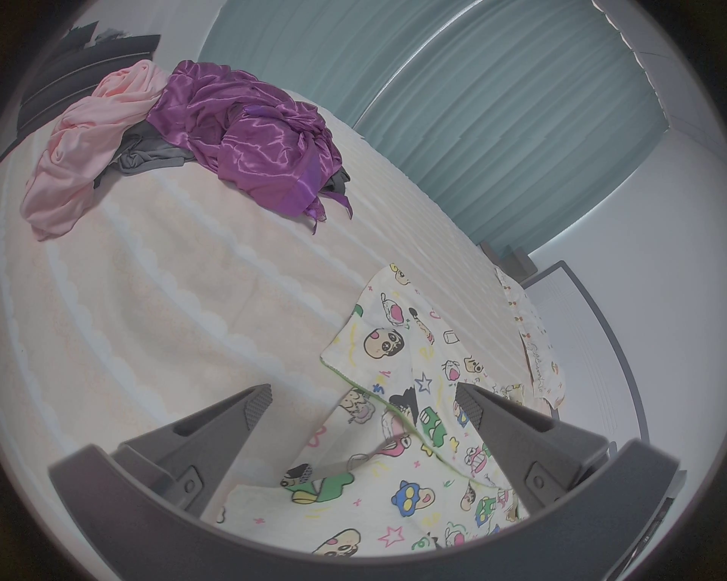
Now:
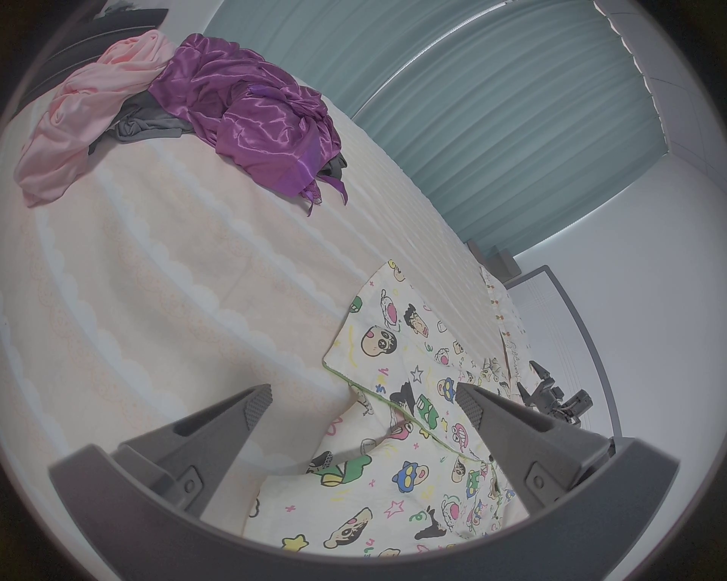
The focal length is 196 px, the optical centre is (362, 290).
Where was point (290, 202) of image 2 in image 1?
[295, 221]
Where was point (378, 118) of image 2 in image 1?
[380, 124]
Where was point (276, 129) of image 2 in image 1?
[275, 151]
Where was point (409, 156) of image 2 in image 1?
[414, 161]
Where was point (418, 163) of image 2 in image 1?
[424, 168]
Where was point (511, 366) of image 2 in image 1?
[533, 369]
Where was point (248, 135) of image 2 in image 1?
[247, 160]
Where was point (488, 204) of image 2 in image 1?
[498, 203]
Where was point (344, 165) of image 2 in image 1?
[347, 179]
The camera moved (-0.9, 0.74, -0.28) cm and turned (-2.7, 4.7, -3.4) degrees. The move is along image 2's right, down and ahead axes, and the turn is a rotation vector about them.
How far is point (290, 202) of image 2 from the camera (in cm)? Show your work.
In image 1: (295, 221)
Lens distortion: too large to triangulate
Depth by eye ≈ 24.0 cm
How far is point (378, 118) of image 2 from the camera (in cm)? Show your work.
In image 1: (380, 124)
Lens distortion: too large to triangulate
Depth by eye ≈ 101.1 cm
